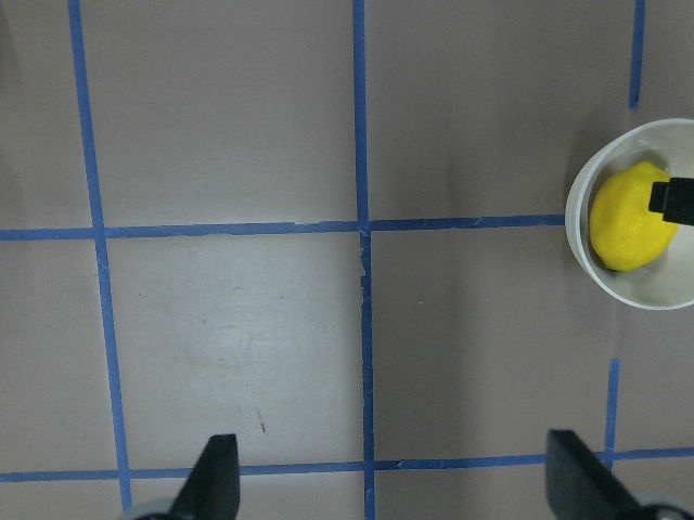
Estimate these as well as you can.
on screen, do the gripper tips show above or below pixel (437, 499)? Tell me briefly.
The gripper tips appear above pixel (437, 499) in the photo.
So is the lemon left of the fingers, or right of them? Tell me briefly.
I'm going with right.
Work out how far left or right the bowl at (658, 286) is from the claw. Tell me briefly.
25.3 centimetres to the right, approximately.
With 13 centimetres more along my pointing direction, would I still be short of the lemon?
yes
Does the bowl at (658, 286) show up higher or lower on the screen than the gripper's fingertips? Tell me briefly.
In the camera image, the bowl at (658, 286) appears higher than the gripper's fingertips.
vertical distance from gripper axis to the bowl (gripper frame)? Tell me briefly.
About 0.5 centimetres up.
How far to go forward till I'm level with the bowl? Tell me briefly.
27.9 centimetres from the fingertips.
